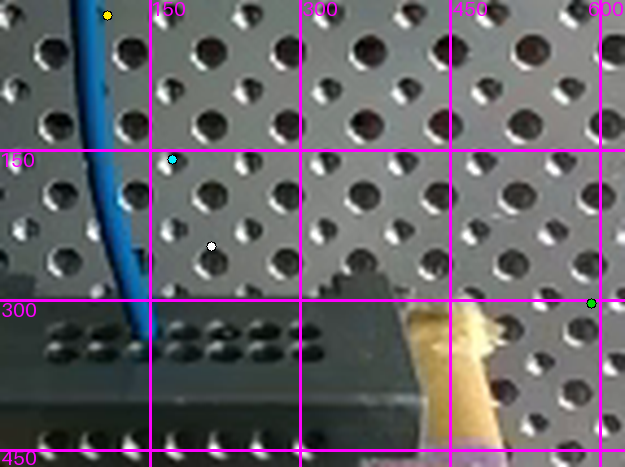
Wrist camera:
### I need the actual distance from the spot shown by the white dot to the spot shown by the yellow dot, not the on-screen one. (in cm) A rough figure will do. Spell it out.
Seven centimetres.

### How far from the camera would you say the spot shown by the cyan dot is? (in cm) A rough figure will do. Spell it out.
Thirty-five centimetres.

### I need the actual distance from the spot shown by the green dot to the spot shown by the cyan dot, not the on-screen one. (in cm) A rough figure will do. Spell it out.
Twelve centimetres.

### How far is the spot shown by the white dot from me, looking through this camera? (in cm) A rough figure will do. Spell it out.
Thirty-five centimetres.

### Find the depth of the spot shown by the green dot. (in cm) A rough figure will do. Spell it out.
Thirty-seven centimetres.

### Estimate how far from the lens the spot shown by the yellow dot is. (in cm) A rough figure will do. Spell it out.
Thirty-two centimetres.

